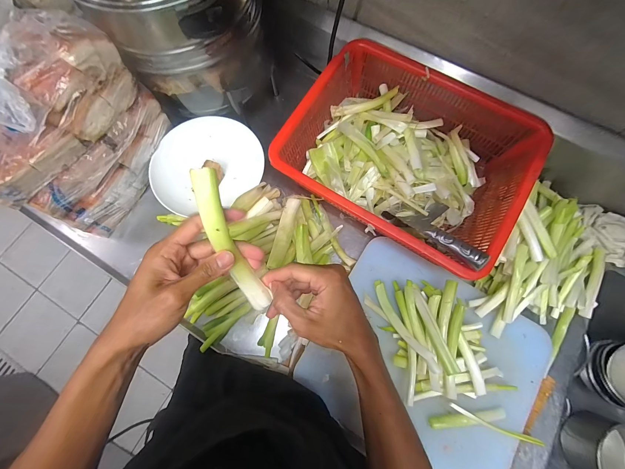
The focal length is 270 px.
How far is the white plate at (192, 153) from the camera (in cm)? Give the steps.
Endpoints: (148, 166), (264, 166)
Physical span ≈ 27.2 cm
Span in pixels = 264 - 148 = 116 px
Depth = focal length * physical span / span in pixels = 270 * 27.2 / 116 = 63.3 cm
